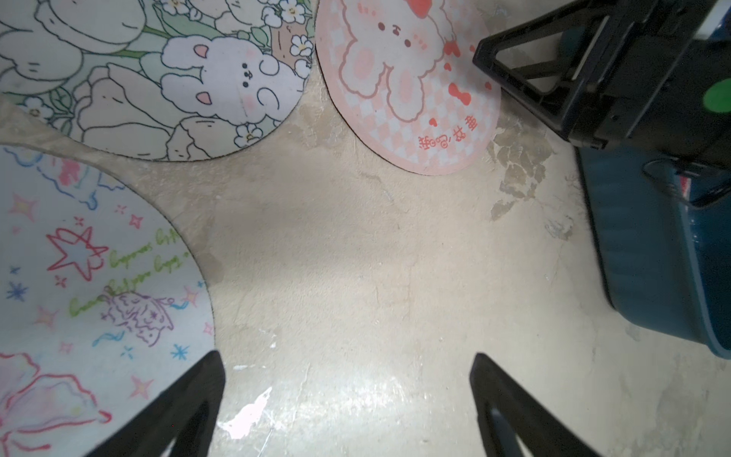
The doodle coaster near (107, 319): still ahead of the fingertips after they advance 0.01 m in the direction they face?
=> Yes.
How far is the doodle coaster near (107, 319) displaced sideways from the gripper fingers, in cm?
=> left by 12.1
